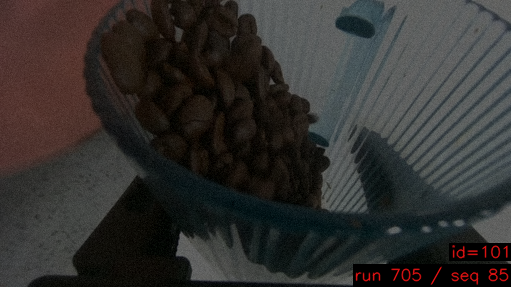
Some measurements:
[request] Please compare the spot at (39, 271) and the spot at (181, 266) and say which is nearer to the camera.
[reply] spot at (181, 266)
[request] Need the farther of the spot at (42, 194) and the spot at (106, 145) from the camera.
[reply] spot at (106, 145)
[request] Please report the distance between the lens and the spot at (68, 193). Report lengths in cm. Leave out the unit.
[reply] 17.7
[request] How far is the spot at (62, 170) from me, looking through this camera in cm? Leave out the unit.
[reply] 16.7
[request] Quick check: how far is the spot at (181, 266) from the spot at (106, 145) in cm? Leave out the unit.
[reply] 17.7
